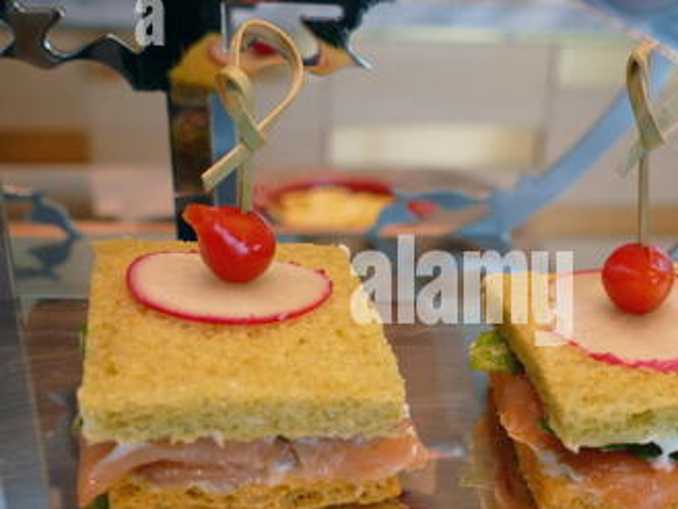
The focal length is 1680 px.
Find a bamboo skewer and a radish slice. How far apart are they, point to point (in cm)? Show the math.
Bamboo skewer: at (654, 124), depth ≈ 31.1 cm
Radish slice: at (219, 295), depth ≈ 33.6 cm
Gap across the image ≈ 9.0 cm
Depth gap = 33.6 - 31.1 = 2.5 cm
Total distance = √(gap across the image² + depth gap²) = √(9.0² + 2.5²) = 9.3 cm
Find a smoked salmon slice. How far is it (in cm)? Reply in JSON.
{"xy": [248, 460], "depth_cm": 32.0}
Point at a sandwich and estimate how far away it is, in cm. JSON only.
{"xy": [664, 402], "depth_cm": 31.9}
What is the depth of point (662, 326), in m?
0.34
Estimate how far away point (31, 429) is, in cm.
34.0
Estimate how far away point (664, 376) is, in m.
0.33
